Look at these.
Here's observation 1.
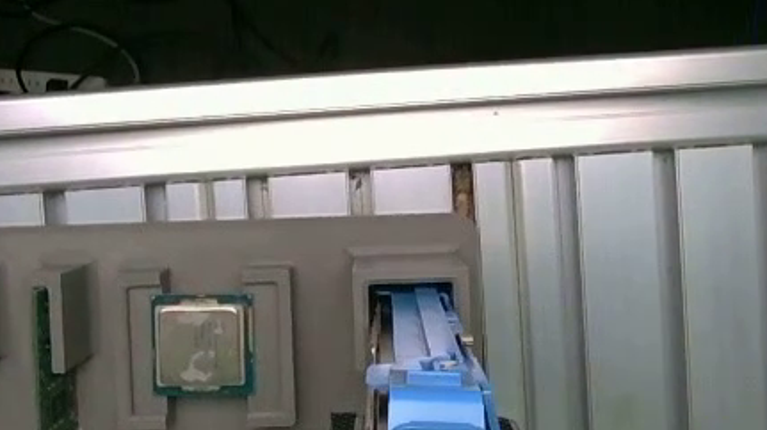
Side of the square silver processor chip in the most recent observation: left.
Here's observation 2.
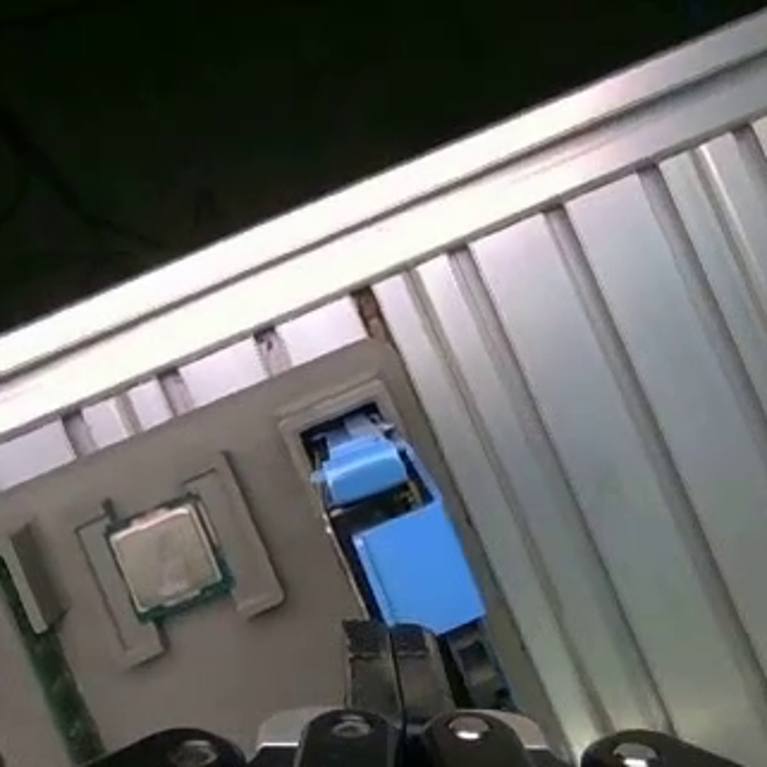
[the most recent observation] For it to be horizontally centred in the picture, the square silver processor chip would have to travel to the right.
